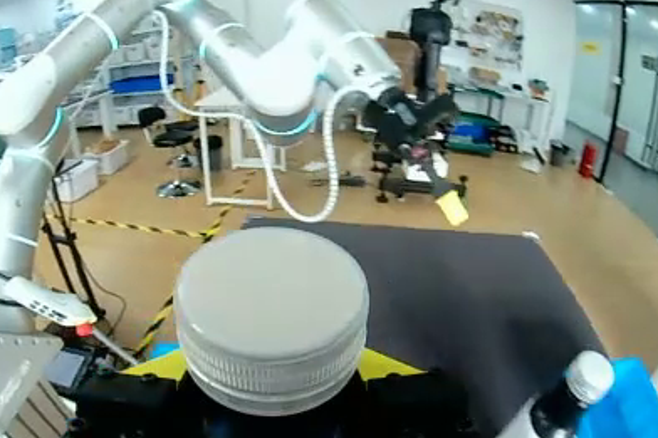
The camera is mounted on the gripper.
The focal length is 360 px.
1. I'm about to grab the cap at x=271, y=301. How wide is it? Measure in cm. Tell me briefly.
The estimated width of the cap at x=271, y=301 is 4.1 cm.
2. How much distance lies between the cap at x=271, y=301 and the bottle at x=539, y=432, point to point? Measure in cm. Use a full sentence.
In the real scene, the cap at x=271, y=301 and the bottle at x=539, y=432 are separated by 29.7 cm, point to point.
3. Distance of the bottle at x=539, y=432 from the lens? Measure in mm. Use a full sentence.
The bottle at x=539, y=432 has a depth from the camera of 201 mm.
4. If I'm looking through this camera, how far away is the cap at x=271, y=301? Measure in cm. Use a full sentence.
In this image, the depth of the cap at x=271, y=301 is roughly 7.6 cm.
